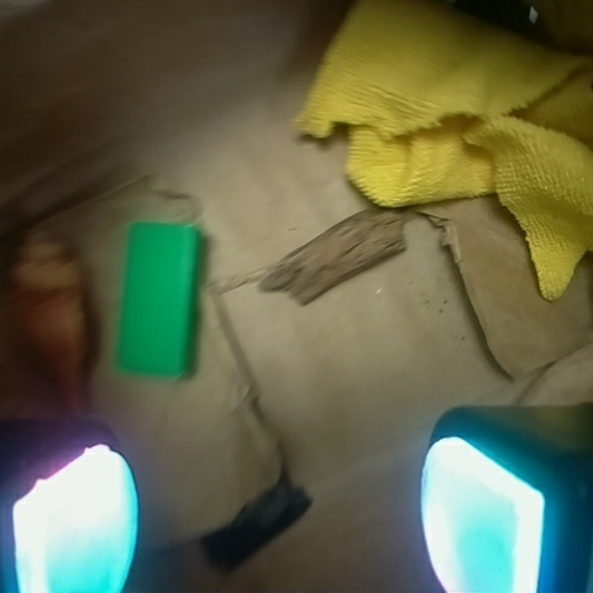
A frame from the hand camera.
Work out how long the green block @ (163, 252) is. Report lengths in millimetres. 60 mm
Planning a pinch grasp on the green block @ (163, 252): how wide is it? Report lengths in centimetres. 2.9 cm
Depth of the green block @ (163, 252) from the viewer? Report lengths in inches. 6.4 in
